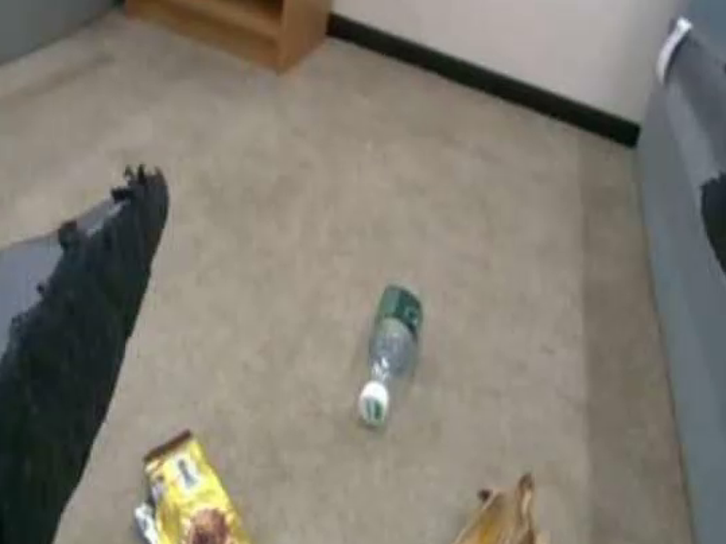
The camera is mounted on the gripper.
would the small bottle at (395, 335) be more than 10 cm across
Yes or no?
no
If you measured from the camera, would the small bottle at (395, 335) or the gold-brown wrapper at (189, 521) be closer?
gold-brown wrapper
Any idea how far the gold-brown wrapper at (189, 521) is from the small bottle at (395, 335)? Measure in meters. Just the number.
0.288
